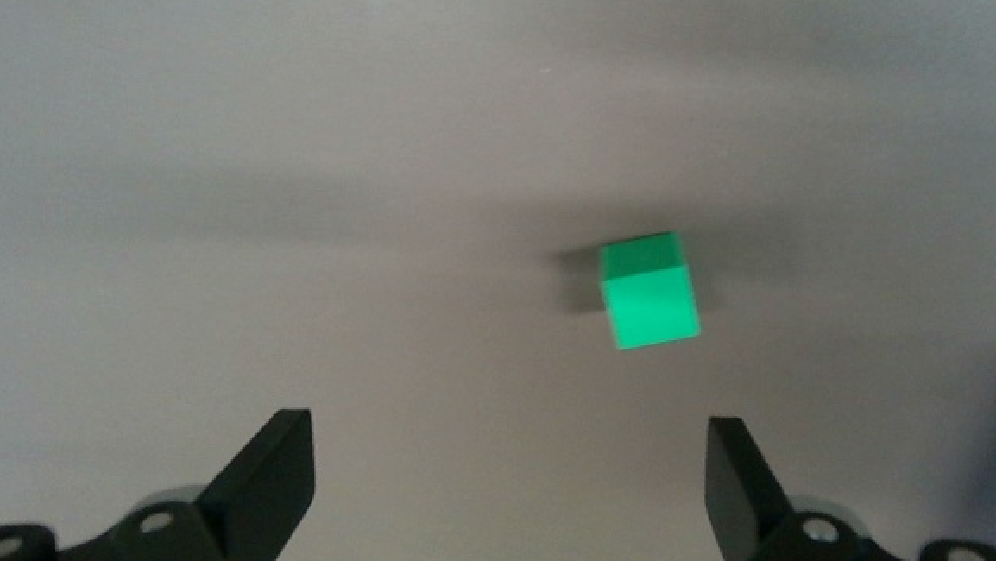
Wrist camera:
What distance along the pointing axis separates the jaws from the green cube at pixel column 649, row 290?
Around 4.2 inches to go.
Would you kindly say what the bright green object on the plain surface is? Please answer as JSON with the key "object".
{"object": "cube"}
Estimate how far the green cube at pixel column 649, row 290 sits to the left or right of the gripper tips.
That's 1.9 inches to the right.
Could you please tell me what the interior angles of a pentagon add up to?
540 degrees
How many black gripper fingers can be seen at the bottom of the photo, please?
Two fingers
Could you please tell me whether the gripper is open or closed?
It is open
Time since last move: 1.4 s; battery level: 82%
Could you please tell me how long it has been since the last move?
It has been 1.4 s since the last move.
